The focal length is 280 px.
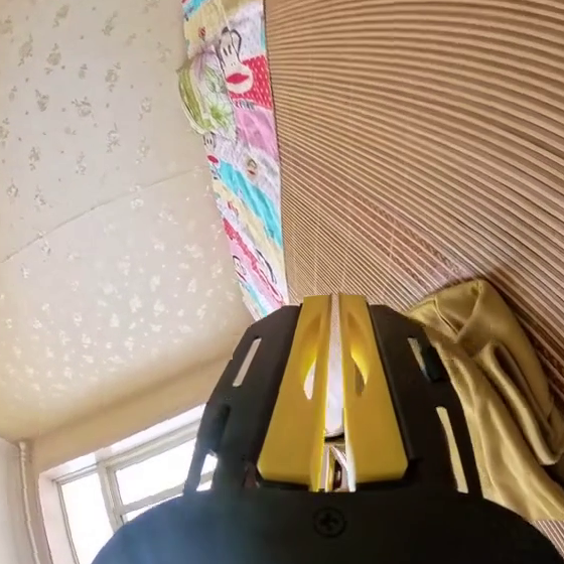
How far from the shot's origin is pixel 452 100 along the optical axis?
0.567 feet

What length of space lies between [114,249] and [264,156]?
1.07 metres

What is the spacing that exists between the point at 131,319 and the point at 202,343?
22.84 inches

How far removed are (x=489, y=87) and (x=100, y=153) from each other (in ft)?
4.45

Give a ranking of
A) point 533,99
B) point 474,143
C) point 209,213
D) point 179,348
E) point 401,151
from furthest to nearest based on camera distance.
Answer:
point 179,348 → point 209,213 → point 401,151 → point 474,143 → point 533,99

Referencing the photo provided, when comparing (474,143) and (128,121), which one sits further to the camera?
(128,121)

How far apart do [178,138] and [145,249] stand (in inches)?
22.92

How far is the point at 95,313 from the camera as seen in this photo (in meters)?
1.49

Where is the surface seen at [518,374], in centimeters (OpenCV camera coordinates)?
(18.2, 7.0, 16.2)

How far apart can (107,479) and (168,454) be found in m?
0.62

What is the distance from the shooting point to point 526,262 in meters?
0.16

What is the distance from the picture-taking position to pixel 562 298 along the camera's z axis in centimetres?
13.6

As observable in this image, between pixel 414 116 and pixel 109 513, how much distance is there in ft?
9.05

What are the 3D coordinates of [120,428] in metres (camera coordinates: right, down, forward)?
(-1.327, 1.108, 1.883)

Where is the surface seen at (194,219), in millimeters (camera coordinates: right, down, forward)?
(-453, -325, 1427)

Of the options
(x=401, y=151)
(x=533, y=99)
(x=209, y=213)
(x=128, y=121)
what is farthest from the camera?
(x=209, y=213)

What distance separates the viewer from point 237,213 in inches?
44.62

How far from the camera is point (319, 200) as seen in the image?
1.511 ft

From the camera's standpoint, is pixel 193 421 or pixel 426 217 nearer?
pixel 426 217

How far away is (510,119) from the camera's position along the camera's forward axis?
136 mm

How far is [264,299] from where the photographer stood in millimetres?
1277

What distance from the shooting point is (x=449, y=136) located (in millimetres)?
191

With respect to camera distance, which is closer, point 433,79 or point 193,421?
point 433,79
